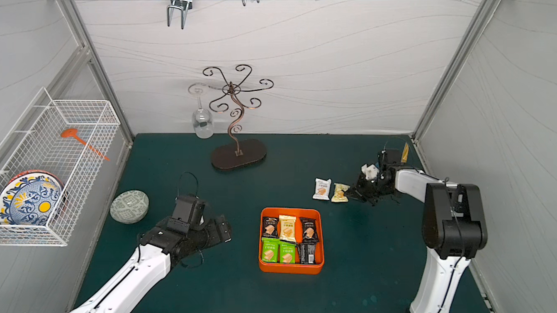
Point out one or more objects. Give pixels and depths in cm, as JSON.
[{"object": "black chocolate bar packet", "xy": [307, 247], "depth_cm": 89.9}, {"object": "green patterned ceramic bowl", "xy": [127, 207], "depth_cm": 100.1}, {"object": "blue yellow painted plate", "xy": [32, 197], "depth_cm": 63.3}, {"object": "orange plastic spoon", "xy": [69, 132], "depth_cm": 78.8}, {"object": "orange plastic storage box", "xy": [286, 268], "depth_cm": 87.4}, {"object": "brown metal glass stand", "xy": [251, 154], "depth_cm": 116.8}]
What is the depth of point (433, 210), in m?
0.576
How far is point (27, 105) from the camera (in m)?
0.688
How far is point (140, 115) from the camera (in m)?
1.172
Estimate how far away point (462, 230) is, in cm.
55.9
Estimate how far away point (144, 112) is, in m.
1.164
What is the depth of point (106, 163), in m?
0.742
